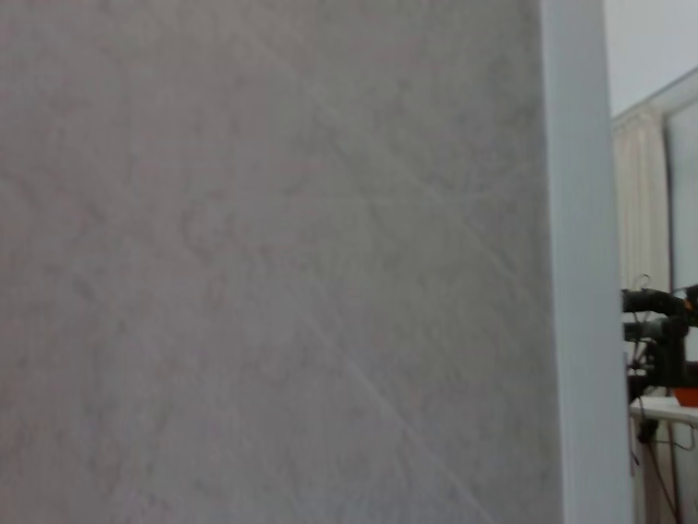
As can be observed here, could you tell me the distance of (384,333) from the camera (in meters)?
0.507

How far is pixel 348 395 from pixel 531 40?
0.321 metres

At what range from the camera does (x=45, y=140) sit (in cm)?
49.4

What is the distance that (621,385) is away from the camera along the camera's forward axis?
514 mm

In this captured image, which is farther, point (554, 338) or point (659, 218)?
point (659, 218)

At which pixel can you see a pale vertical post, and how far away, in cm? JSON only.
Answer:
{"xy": [573, 263], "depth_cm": 51.8}

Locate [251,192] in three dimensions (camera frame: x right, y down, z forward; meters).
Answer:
(-0.080, -0.054, 0.505)

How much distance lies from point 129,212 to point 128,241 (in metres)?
0.022

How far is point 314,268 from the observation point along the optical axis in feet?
1.657

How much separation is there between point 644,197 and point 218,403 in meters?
2.868

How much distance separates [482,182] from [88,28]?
1.061 feet

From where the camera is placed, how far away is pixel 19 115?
0.493m

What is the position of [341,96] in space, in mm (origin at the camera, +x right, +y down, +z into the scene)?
(-11, -131, 519)

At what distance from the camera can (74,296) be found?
486 mm

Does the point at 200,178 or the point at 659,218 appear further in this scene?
the point at 659,218

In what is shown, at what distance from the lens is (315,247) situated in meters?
0.506

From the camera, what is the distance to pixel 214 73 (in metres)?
0.511
